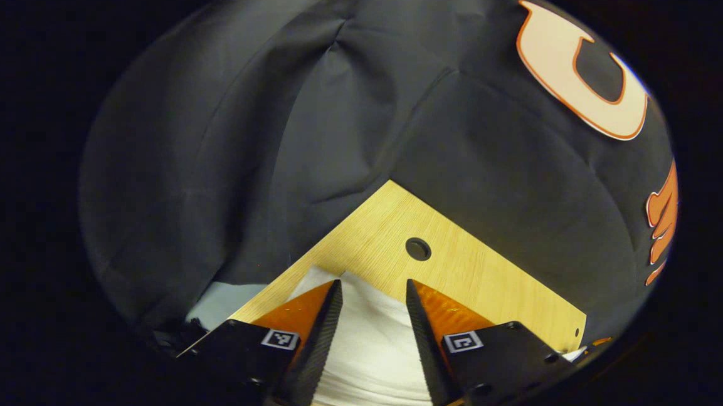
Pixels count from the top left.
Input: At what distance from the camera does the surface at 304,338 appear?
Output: 2.8 inches
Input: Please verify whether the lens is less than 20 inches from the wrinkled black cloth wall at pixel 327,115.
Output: Yes
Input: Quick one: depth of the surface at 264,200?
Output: 19.4 inches
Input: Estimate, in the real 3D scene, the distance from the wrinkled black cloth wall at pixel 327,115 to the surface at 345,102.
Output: 1.8 inches
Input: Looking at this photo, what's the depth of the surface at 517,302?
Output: 12.5 inches
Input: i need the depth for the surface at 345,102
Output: 12.5 inches
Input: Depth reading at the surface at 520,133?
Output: 9.7 inches
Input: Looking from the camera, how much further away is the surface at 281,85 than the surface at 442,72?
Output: 1.6 inches
